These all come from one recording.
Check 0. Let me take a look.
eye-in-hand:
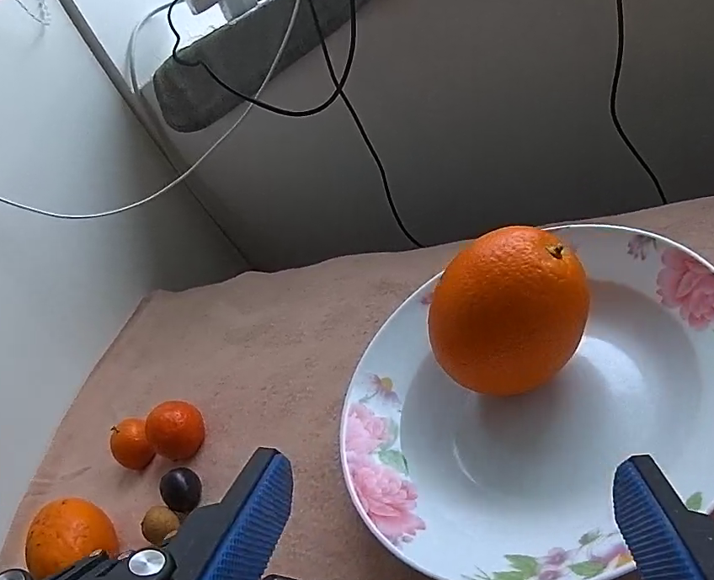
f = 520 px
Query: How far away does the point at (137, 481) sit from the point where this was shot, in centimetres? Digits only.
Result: 33.4
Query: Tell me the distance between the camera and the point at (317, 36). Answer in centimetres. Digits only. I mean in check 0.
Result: 40.9
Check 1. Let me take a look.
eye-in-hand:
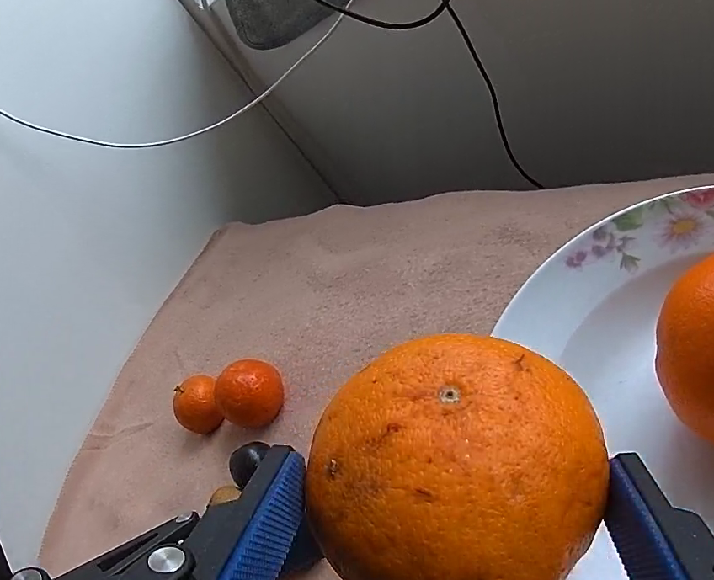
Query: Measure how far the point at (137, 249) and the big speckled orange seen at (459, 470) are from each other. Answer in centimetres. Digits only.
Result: 43.6
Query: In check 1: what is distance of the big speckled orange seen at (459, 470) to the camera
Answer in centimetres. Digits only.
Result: 9.1
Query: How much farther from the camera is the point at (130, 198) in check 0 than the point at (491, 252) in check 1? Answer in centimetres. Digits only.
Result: 28.2
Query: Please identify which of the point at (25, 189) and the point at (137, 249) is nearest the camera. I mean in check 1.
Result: point at (25, 189)
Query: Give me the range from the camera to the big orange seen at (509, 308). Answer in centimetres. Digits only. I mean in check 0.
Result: 18.1
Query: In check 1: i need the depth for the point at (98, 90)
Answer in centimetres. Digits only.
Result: 41.6
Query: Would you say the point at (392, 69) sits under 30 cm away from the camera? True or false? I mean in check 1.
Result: false
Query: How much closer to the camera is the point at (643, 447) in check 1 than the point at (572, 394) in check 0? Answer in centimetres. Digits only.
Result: 5.2
